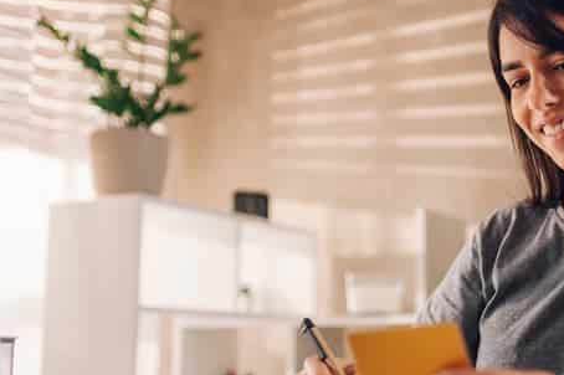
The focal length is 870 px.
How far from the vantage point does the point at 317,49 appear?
3681 millimetres

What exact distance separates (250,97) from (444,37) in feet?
3.10

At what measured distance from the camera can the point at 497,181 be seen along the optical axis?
3.11m

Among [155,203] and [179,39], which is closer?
[155,203]

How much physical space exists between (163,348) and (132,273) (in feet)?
3.14

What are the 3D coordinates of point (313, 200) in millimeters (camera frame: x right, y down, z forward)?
(131, 54, 3594)

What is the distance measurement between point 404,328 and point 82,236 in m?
2.47

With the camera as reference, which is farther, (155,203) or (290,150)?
(290,150)

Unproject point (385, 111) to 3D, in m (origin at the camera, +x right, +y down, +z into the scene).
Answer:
(0.41, -0.30, 3.45)

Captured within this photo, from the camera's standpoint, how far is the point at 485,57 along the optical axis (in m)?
3.21

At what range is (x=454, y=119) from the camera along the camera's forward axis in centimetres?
326

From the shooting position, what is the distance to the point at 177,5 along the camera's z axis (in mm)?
4106

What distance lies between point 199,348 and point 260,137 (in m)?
0.94

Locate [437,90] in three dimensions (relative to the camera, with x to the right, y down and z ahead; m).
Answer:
(0.60, -0.37, 3.32)

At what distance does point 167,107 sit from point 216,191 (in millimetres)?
853

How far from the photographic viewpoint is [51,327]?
3019 mm

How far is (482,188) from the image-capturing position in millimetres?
3142

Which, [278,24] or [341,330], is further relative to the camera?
[278,24]

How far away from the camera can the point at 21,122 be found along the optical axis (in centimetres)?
330

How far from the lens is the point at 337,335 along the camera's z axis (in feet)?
10.3

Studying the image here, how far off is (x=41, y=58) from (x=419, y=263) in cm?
166
